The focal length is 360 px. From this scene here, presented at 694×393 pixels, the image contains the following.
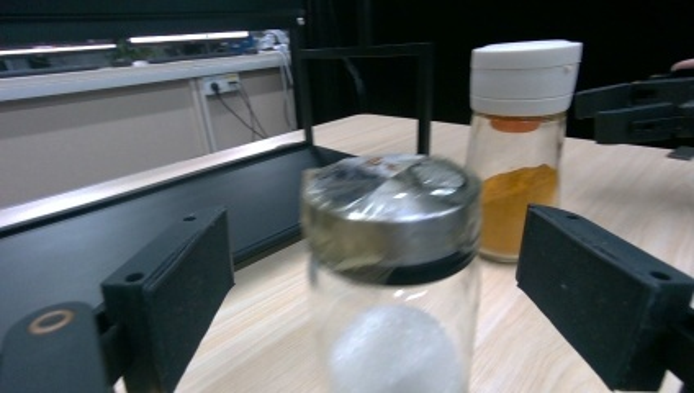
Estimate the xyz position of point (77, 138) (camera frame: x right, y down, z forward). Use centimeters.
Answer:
(-93.0, -20.4, 122.0)

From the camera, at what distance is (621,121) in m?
0.307

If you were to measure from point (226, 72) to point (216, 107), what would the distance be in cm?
15.2

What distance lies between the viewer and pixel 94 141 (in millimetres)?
1253

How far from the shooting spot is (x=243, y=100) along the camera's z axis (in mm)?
1595

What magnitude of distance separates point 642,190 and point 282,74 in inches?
62.17

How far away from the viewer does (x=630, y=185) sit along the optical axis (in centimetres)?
38.3

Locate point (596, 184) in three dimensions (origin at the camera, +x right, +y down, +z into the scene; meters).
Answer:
(0.278, -0.015, 0.393)

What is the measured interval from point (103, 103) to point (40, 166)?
28.7 cm

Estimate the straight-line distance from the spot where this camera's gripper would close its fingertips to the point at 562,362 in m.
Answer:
0.152

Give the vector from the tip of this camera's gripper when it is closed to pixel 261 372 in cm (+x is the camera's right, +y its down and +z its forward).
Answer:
(-5.4, 8.5, 7.2)

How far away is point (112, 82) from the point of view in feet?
4.042

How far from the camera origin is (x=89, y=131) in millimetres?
1236

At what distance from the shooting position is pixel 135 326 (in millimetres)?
63

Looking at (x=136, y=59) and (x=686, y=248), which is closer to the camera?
(x=686, y=248)

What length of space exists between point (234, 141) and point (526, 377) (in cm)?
160.1

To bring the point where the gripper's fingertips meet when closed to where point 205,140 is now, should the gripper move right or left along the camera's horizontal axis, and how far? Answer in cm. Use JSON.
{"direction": "left", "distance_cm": 61.5}

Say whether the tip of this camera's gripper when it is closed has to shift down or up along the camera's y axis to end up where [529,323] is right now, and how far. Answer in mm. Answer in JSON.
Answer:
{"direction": "down", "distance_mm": 69}

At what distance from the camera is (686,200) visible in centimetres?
34.4

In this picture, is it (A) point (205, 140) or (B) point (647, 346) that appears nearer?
(B) point (647, 346)

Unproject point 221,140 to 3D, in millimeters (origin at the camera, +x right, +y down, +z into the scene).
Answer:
(-553, -254, 1575)

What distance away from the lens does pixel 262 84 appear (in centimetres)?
164.2

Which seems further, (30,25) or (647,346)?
(30,25)

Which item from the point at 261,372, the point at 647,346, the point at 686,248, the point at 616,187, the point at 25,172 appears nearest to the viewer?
the point at 647,346

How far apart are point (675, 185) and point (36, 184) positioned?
1598 millimetres

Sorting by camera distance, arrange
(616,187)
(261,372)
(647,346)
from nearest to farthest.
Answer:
(647,346), (261,372), (616,187)

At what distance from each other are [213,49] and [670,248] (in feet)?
6.156
